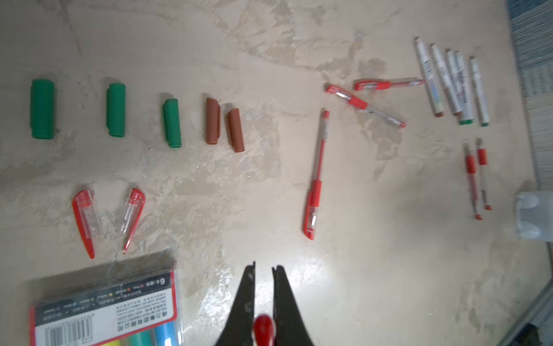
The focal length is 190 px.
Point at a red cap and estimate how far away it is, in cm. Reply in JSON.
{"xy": [263, 328], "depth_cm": 7.7}
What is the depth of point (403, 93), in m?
0.315
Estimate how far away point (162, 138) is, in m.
0.184
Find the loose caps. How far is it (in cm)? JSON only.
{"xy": [117, 109], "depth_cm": 16.7}
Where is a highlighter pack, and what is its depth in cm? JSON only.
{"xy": [104, 308], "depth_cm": 14.7}
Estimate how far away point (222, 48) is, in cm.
21.1
